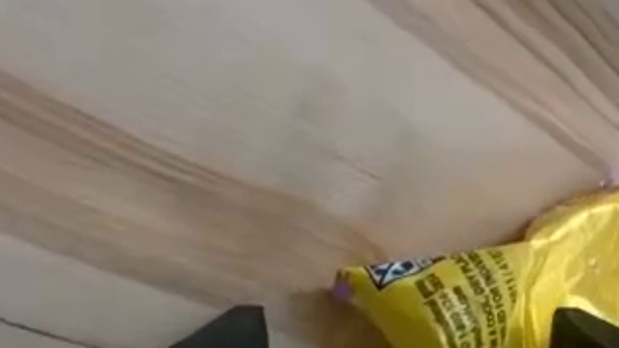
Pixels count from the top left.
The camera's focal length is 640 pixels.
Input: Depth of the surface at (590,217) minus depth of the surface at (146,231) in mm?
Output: Approximately 26mm
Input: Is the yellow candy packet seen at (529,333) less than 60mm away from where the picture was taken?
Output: Nope
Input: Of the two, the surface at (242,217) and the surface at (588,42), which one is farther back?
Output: The surface at (588,42)
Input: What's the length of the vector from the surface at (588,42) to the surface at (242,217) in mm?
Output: Approximately 75mm
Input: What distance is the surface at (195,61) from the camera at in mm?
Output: Approximately 90mm
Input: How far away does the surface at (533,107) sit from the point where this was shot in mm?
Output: Approximately 117mm
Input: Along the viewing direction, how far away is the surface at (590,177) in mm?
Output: Approximately 127mm
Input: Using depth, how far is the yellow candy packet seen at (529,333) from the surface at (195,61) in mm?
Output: Approximately 71mm
